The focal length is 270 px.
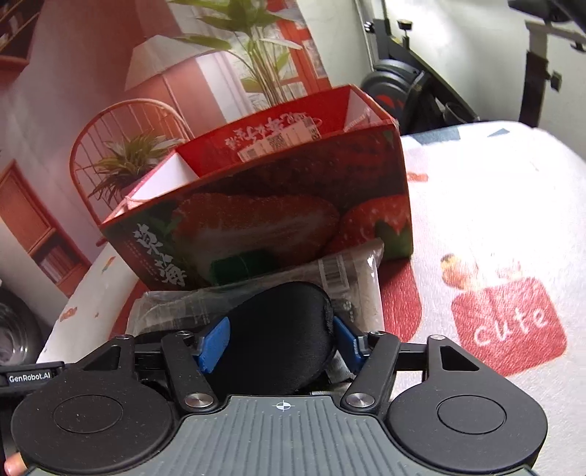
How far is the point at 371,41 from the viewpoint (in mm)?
980

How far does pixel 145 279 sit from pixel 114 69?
2.266ft

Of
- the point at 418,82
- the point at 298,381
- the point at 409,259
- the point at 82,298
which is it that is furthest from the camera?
the point at 418,82

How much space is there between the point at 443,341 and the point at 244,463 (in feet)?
0.257

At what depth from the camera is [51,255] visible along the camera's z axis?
2.370ft

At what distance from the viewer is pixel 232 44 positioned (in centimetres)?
62.9

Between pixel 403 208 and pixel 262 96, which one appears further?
pixel 262 96

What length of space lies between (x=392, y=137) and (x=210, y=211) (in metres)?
0.155

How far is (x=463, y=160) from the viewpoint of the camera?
31.2cm

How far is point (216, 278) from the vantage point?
0.280 meters

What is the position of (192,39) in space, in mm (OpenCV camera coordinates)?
(-256, -632, 580)

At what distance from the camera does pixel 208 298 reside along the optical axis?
0.742 ft

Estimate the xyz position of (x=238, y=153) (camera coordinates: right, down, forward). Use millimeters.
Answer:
(-66, -164, 412)

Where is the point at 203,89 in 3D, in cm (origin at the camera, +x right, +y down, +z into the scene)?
(-22.6, -49.5, 68.2)

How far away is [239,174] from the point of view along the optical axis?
0.649 feet

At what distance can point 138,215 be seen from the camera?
236mm

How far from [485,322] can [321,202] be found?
0.526 ft

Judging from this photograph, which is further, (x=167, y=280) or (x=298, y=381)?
(x=167, y=280)

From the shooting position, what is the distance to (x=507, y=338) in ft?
0.464

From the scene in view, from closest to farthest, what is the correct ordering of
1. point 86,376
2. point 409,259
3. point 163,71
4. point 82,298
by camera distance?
point 86,376
point 409,259
point 82,298
point 163,71

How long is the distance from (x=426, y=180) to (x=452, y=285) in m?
0.173

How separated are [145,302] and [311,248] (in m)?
0.188

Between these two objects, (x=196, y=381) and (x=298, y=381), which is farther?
(x=298, y=381)
